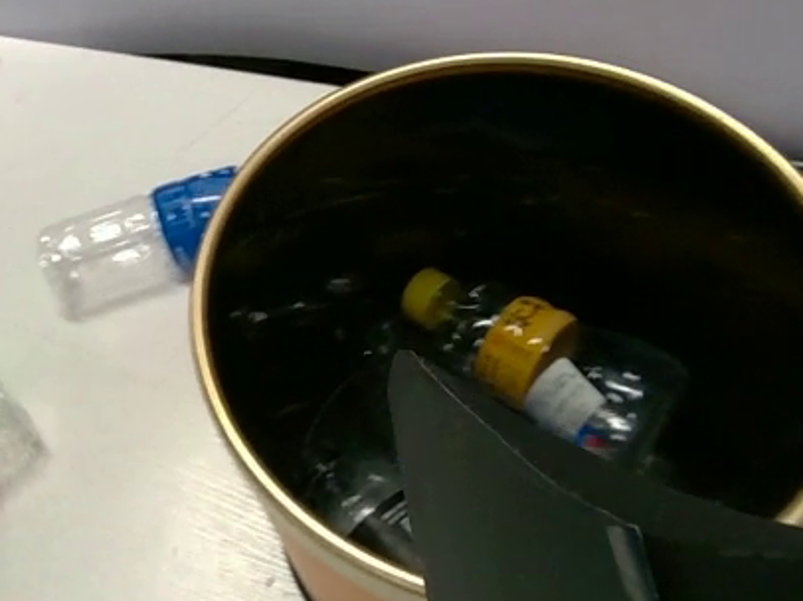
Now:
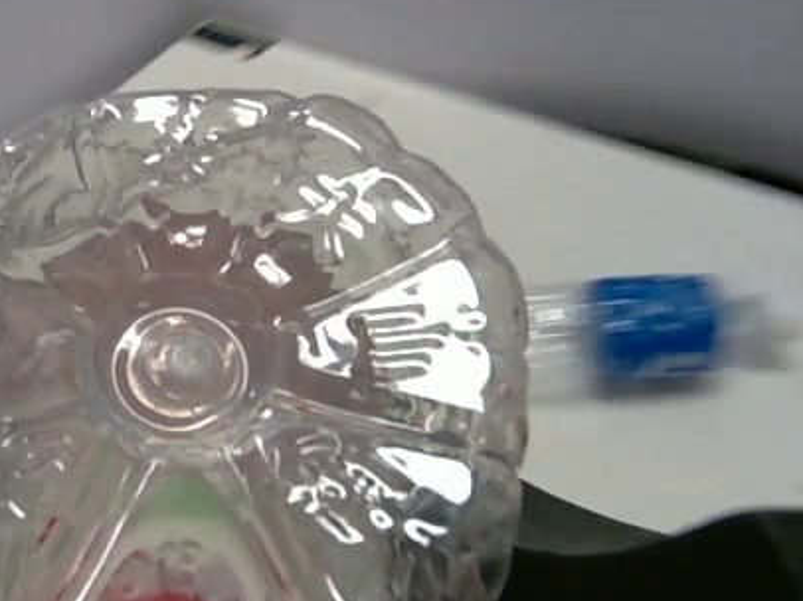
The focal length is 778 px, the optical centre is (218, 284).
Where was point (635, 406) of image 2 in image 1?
hidden
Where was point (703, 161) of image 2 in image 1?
[254, 66]
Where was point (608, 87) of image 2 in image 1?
[167, 20]
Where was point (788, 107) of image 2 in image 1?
[286, 14]
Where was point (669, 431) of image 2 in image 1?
hidden
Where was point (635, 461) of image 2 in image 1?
hidden
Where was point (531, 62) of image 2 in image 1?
[105, 9]
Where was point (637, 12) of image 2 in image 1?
out of view
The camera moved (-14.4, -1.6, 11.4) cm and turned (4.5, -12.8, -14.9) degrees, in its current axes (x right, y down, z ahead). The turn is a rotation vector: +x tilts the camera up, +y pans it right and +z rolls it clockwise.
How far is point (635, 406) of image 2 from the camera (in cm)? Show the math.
Match in image 1: hidden, so can't triangulate
Depth by eye ≈ 48.7 cm
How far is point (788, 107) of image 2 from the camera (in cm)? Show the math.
Match in image 1: (286, 14)
Lens distortion: too large to triangulate
Depth by eye ≈ 54.2 cm
